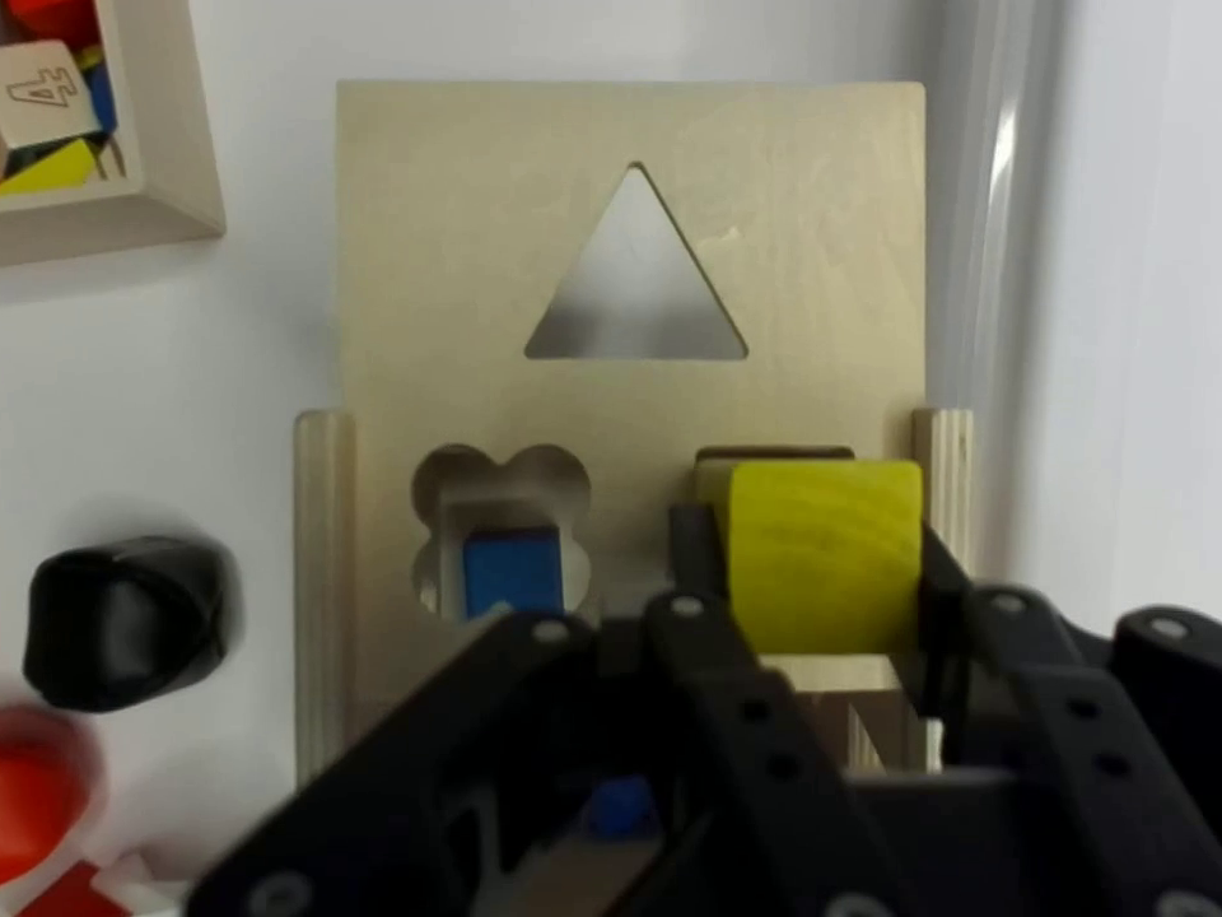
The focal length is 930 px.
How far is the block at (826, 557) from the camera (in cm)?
14.4
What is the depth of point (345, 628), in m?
0.19
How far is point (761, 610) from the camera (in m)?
0.14
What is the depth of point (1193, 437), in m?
0.22
